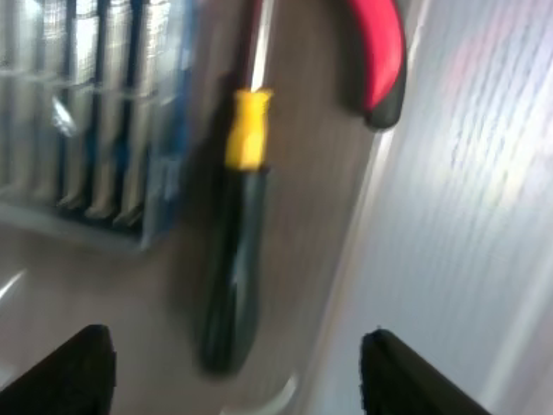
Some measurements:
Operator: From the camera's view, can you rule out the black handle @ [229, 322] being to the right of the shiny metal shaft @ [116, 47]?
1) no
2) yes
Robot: 1
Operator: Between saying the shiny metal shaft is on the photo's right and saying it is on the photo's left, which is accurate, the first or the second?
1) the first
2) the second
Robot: 2
